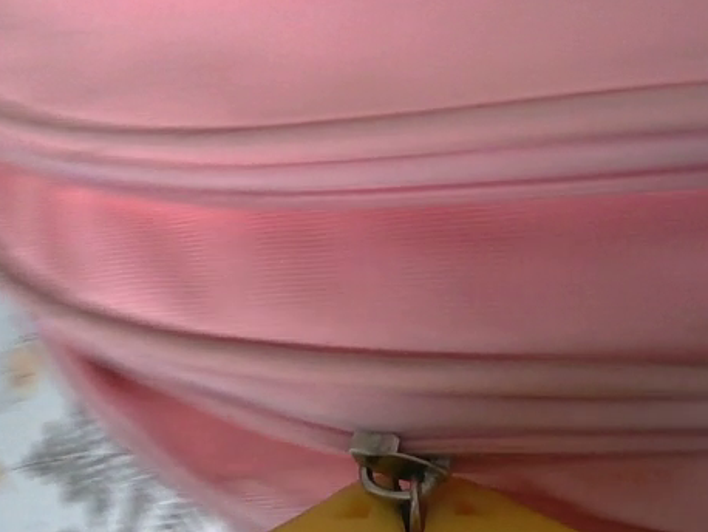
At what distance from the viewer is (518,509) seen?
0.075 m

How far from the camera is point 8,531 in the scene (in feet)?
0.735

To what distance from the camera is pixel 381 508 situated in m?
0.080

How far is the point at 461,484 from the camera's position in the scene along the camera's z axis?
8.5 centimetres

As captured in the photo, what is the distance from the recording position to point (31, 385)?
0.225 m

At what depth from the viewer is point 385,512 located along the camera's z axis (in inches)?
3.12

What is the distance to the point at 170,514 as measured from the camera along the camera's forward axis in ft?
0.669

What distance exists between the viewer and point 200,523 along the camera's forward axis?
0.200 m

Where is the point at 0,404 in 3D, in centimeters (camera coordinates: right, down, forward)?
(-12.9, 5.1, 22.9)

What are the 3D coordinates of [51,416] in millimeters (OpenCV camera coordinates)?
(-107, 54, 222)

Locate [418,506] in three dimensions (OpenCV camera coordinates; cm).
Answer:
(0.9, 3.2, 7.9)

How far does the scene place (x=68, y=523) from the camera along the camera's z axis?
0.216 m
